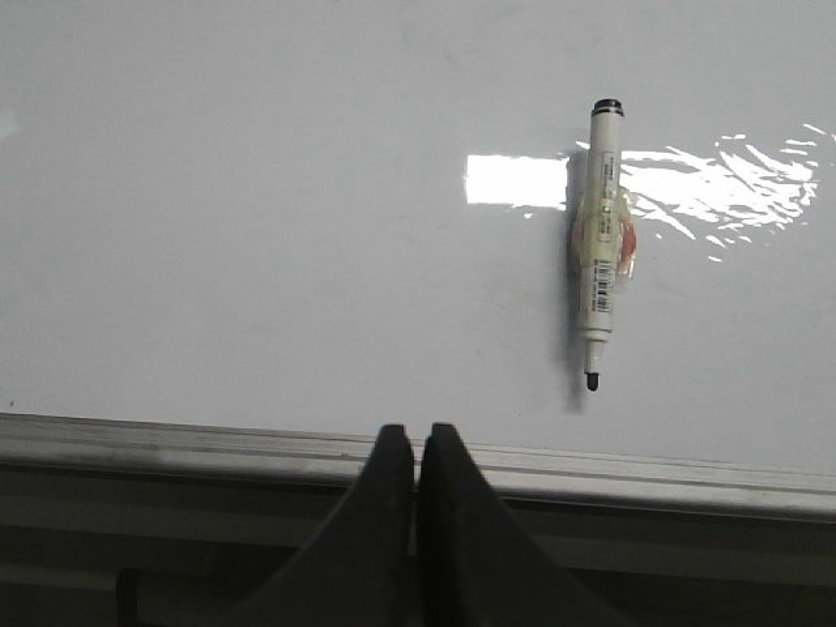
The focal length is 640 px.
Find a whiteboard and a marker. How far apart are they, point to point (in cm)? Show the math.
Whiteboard: pixel (285, 214), depth ≈ 31.6 cm
Marker: pixel (602, 205), depth ≈ 29.6 cm
Difference across the image ≈ 15.0 cm
Depth difference = 31.6 − 29.6 = 2.0 cm
Total distance = √(difference across the image² + depth difference²) = √(15.0² + 2.0²) = 15.1 cm
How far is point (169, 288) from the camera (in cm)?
30.3
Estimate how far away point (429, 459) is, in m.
0.099
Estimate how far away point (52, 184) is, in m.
0.315
